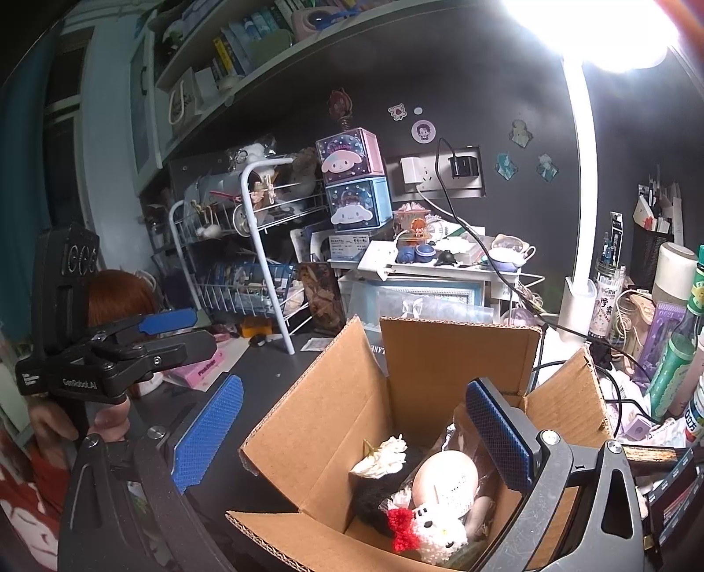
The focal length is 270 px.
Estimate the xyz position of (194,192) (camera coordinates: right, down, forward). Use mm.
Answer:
(-372, -256, 528)

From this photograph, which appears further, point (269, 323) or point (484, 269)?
point (269, 323)

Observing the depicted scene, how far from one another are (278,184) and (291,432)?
0.464 meters

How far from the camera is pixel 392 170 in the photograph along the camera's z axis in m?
0.519

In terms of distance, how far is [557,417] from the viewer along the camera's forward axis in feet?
0.428

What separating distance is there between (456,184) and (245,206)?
39.8 cm

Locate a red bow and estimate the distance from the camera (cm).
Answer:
(403,530), 13.7 cm

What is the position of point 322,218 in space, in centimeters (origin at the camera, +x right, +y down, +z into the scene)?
(-7.0, -20.1, 64.2)

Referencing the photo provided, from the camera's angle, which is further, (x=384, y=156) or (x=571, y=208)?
(x=384, y=156)

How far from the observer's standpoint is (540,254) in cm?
41.8

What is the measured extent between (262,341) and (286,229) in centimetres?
28.1

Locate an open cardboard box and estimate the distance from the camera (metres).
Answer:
(423, 365), 0.226 metres

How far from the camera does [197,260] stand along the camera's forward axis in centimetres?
66.7

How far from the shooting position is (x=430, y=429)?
25.7 centimetres

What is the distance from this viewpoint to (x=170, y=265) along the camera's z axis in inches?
30.28

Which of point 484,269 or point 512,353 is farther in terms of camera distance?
point 484,269

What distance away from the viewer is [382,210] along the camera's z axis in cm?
45.1

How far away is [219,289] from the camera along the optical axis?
24.37 inches

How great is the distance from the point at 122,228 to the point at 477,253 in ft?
3.907
